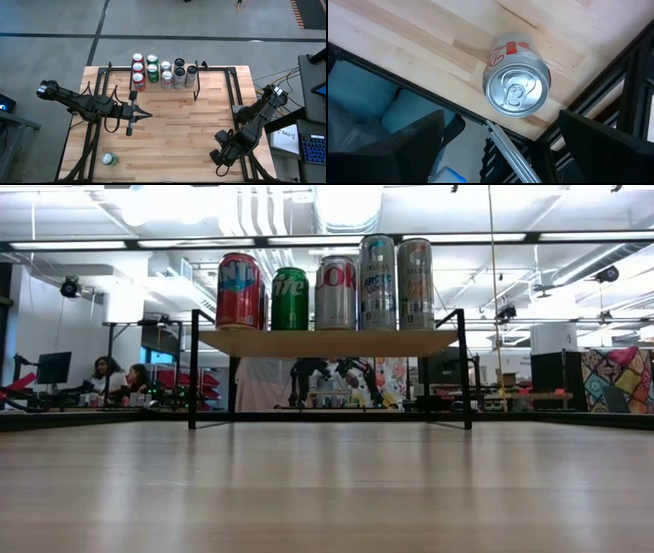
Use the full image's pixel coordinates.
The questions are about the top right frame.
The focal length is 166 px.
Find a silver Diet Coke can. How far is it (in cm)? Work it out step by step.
Pixel: (517, 89)
Opposite edges: (487, 65), (550, 88)
Span in the image = √((550 - 487)² + (88 - 65)²) = 67 px
Actual span ≈ 6.2 cm
Distance from the camera = focal length × actual span / span in the image = 166 × 6.2 / 67 = 15.4 cm
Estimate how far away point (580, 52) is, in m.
0.24
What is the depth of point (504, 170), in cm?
40.2
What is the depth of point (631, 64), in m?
0.21
